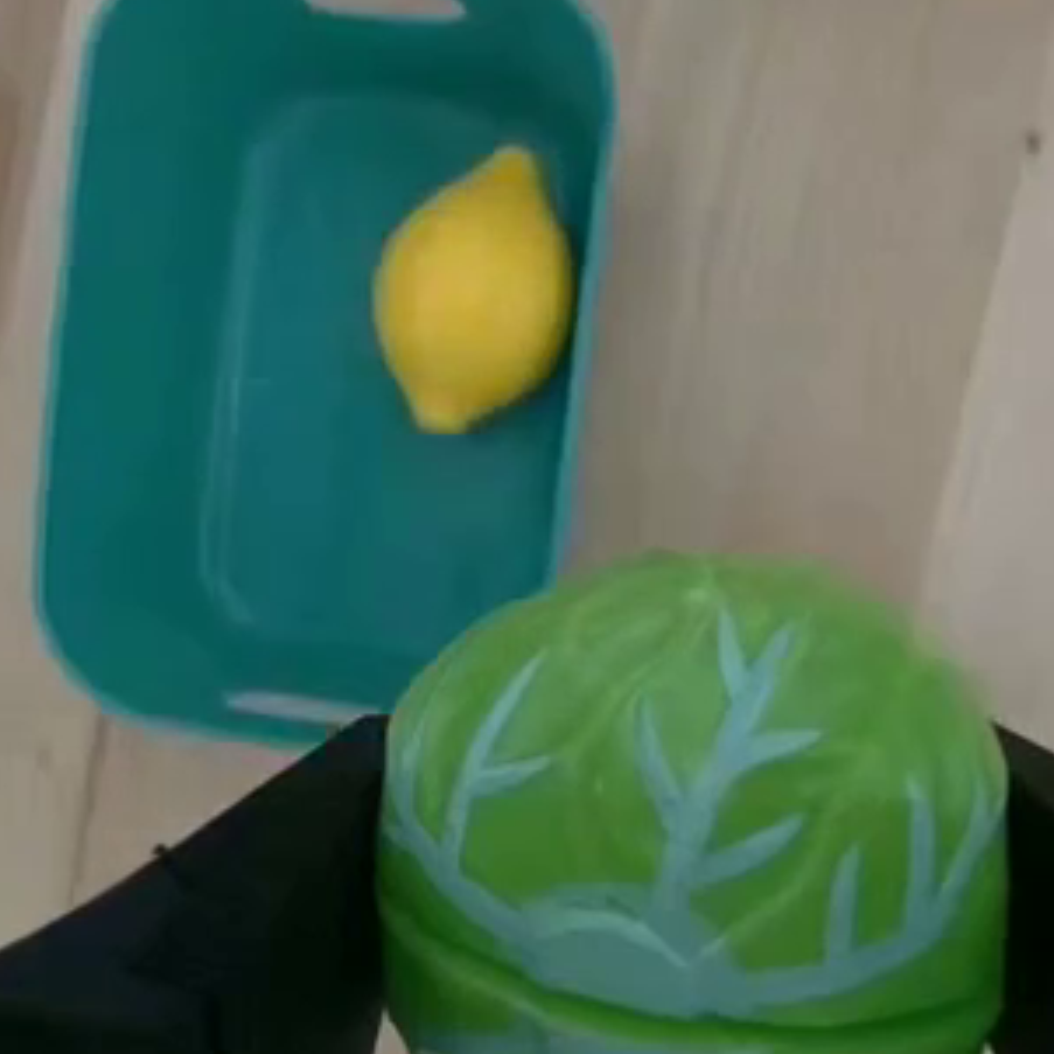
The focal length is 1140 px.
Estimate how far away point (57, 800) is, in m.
0.29
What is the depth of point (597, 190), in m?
0.23
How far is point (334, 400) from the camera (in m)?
0.28
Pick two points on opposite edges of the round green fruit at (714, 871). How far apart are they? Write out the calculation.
Real span ≈ 4.5 cm
Endpoints: (379, 871), (1006, 871)
Span in pixels = 1006 − 379 = 627 px
